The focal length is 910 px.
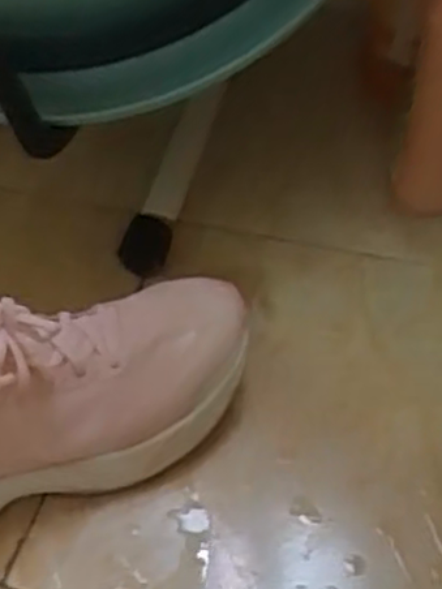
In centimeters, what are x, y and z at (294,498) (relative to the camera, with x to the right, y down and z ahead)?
(4.2, 11.9, 52.0)

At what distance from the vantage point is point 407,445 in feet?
1.781

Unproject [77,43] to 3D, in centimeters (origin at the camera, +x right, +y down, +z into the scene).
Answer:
(-7.9, -13.5, 51.6)

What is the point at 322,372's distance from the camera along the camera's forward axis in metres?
0.580

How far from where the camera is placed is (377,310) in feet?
1.992

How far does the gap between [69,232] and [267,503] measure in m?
0.274

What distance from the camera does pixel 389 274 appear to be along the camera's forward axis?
0.629m

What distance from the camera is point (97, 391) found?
0.494 metres

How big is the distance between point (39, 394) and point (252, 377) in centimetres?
15.9

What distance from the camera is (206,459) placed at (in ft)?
1.747

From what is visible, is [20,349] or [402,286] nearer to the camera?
[20,349]

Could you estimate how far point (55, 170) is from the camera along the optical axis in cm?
70.6

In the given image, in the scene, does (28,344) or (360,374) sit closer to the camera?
(28,344)

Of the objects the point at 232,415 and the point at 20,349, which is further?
the point at 232,415

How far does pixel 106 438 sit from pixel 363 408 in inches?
6.49

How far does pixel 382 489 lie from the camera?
524mm

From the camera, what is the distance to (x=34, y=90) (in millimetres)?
534

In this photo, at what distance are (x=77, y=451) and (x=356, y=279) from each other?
0.235 m

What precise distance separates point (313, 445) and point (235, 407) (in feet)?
0.172

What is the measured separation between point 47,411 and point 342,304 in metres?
0.227

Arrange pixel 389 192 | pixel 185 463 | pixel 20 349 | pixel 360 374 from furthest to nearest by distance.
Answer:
pixel 389 192
pixel 360 374
pixel 185 463
pixel 20 349

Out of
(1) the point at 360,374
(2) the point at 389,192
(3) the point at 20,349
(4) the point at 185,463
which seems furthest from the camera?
(2) the point at 389,192

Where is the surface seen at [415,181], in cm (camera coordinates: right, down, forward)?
(13.2, -7.5, 65.1)
